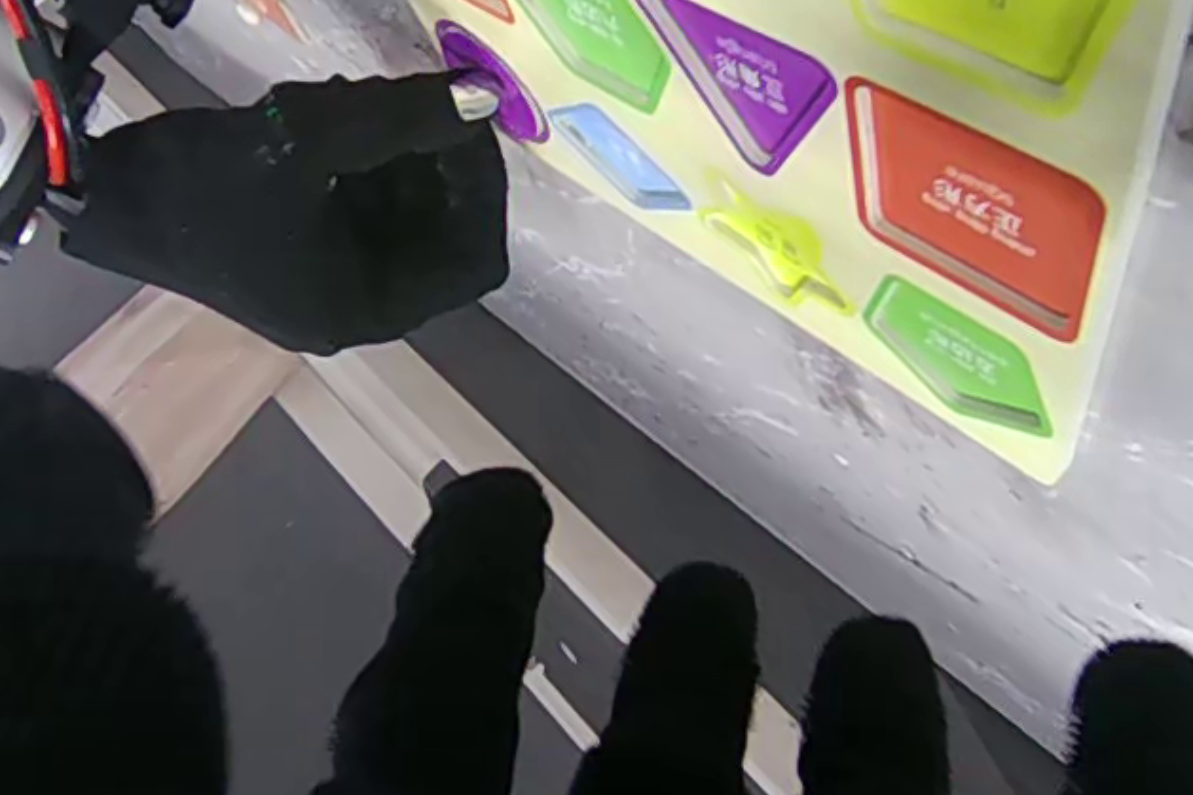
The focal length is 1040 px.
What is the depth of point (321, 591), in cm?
70.4
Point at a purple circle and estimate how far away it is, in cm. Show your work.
Pixel: (465, 54)
Opposite edges: (444, 21), (539, 142)
Size in the image = √((539 − 444)² + (142 − 21)²) = 154 px
Physical size ≈ 4.3 cm
Depth = focal length × physical size ÷ size in the image = 1040 × 4.3 ÷ 154 = 29.0 cm
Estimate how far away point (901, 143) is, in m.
0.18
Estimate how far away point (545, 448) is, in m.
0.68
